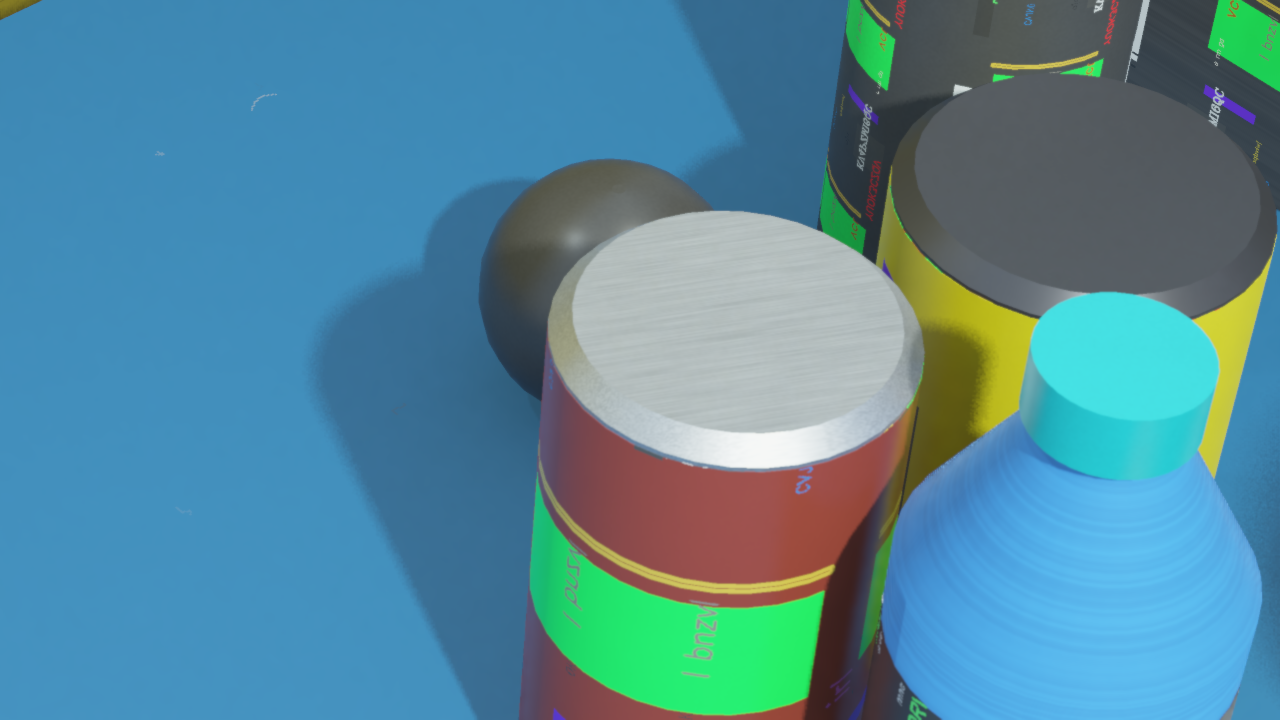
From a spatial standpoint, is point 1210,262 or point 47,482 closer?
point 1210,262

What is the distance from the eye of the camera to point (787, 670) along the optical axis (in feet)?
2.016

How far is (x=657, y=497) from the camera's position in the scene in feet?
1.919

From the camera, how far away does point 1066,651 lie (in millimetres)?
552

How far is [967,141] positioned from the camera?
658 mm

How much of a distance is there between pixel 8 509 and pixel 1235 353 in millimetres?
257

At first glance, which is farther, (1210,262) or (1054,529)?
(1210,262)

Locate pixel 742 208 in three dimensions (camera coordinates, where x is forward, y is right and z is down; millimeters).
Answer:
(811, 24, -36)

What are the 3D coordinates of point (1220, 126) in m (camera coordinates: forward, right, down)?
(0.826, 0.139, -0.056)

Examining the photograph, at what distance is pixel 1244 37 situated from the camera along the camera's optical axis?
0.807 m

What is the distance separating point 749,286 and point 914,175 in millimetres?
60

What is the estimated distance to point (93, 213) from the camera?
2.601 feet

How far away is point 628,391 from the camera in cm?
58.2

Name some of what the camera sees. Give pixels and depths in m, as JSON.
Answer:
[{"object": "bottle", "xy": [1076, 543], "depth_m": 0.549}]

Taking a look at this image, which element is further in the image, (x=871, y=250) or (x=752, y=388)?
(x=871, y=250)

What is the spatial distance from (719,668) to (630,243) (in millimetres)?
77

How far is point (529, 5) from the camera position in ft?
2.833

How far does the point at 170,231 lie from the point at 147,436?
0.223 feet
